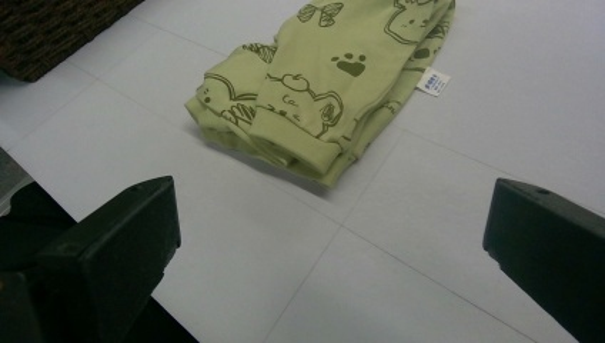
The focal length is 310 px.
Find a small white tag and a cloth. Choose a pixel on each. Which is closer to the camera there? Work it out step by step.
Small white tag: pixel (434, 82), depth: about 25.9 cm
Cloth: pixel (297, 102), depth: about 23.1 cm
Compare the depths: 23.1 < 25.9
Closer: cloth
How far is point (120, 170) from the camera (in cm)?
26.0
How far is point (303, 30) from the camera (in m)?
0.278
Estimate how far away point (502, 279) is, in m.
0.180
